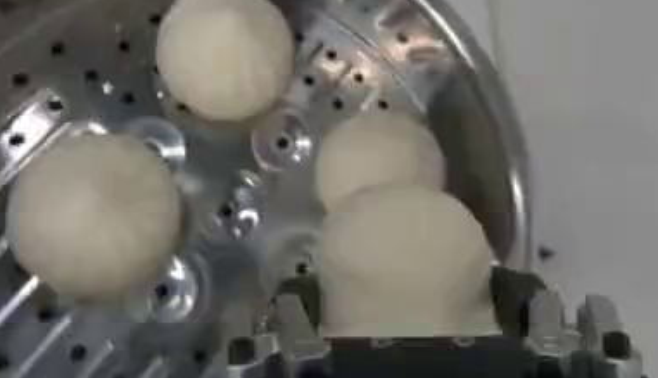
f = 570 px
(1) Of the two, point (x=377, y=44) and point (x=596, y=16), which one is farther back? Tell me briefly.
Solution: Point (x=596, y=16) sits farther back.
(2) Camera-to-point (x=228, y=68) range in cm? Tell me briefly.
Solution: Somewhere near 29.1 centimetres.
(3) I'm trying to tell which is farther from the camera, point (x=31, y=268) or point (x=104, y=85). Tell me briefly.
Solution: Point (x=104, y=85) sits farther back.
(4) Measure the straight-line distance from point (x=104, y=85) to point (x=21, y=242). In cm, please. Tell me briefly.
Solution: That's roughly 9.6 centimetres.
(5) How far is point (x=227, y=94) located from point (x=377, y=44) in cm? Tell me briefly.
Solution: Roughly 10.0 centimetres in a straight line.
